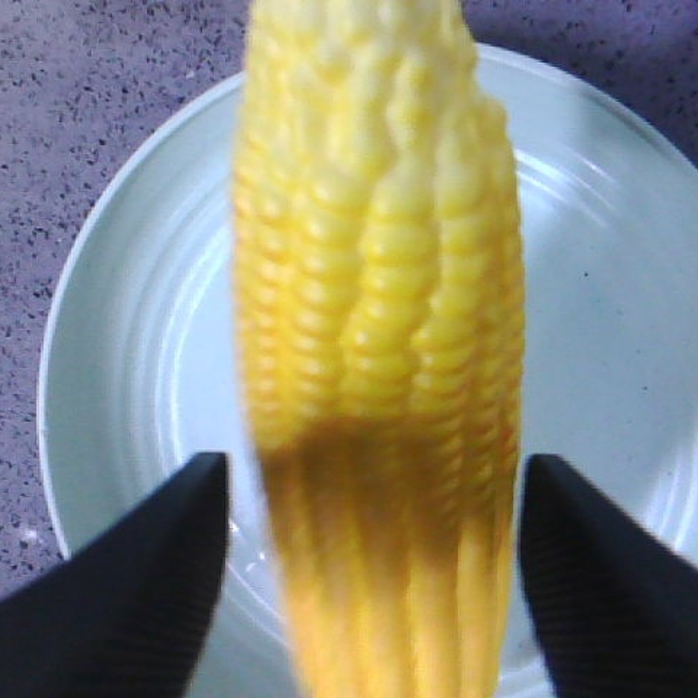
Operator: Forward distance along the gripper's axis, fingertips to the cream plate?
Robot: About 5.0 cm.
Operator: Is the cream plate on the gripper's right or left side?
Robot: Right.
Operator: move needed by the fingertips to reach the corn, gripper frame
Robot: Left 0.0 cm, up 4.8 cm and back 1.2 cm.
